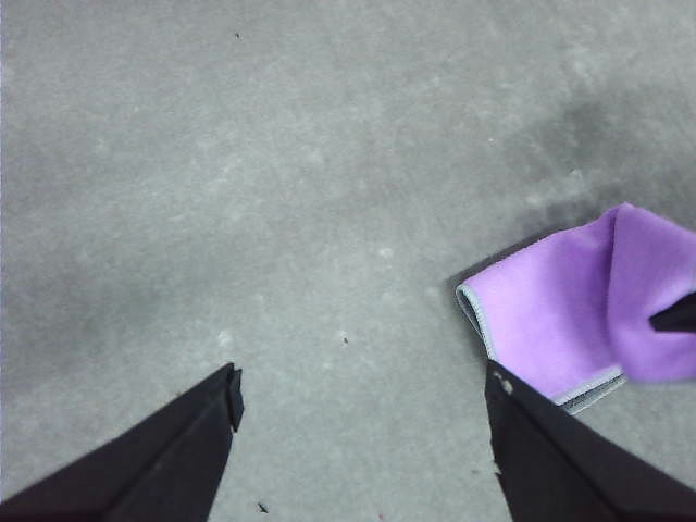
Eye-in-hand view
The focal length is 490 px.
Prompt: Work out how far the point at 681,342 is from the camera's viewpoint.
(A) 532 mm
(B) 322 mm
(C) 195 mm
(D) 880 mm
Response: B

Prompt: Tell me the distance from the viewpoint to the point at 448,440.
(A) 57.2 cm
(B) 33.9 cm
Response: B

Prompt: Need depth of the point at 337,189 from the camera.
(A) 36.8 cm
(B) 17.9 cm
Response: A

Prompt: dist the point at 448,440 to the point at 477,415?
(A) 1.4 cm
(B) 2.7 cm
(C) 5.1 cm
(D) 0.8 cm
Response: B

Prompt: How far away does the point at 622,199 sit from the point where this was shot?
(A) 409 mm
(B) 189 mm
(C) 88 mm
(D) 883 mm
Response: A

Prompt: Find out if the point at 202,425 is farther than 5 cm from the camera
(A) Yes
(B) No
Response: A

